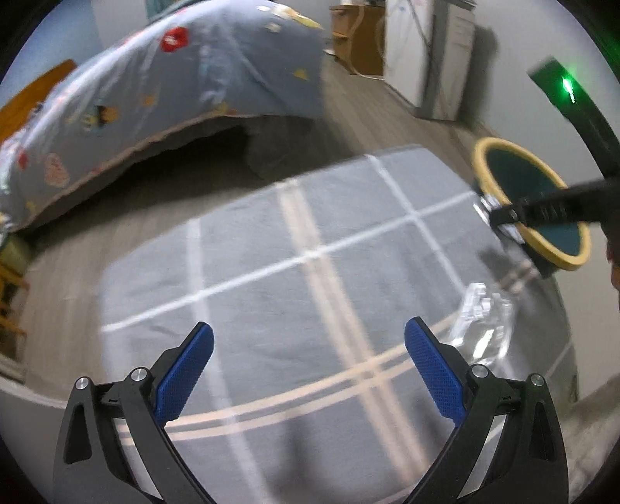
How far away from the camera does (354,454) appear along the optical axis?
0.453 feet

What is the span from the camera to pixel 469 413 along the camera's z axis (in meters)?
0.046

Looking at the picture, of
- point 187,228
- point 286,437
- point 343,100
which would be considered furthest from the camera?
point 343,100

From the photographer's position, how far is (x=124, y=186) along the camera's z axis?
73.1 centimetres

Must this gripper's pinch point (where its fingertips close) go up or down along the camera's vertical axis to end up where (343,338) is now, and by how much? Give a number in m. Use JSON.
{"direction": "down", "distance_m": 0.035}

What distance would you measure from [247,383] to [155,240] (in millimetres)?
210

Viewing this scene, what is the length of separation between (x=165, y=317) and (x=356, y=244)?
21.3 centimetres

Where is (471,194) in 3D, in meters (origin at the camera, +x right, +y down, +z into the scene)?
(0.214, -0.082, 0.258)

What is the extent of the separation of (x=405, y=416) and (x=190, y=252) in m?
0.271

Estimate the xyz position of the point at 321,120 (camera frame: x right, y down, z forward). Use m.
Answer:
(0.044, -0.521, 0.813)

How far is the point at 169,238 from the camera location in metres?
0.259

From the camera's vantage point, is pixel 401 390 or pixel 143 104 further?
pixel 143 104

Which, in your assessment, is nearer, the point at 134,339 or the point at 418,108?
the point at 134,339

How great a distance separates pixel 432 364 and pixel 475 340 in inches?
5.22

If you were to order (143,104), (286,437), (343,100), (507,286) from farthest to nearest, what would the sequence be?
(343,100) > (143,104) > (507,286) > (286,437)

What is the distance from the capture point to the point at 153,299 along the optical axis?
0.219m

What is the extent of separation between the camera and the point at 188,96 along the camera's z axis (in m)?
0.430

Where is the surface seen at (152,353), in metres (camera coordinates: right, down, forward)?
(-0.160, 0.099, 0.188)

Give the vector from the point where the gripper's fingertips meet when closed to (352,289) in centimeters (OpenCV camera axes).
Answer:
(3.9, -0.4, 8.5)

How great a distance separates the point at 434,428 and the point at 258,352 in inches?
6.64

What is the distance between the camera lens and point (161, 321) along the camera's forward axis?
20.6 cm

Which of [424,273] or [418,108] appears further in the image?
[418,108]

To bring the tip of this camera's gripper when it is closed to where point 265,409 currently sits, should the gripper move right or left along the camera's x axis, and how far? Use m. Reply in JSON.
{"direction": "left", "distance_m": 0.036}

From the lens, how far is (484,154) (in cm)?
26.9

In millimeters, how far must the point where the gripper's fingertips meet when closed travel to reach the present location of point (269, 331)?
85

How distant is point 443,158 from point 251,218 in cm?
71.5

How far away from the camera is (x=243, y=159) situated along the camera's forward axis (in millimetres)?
707
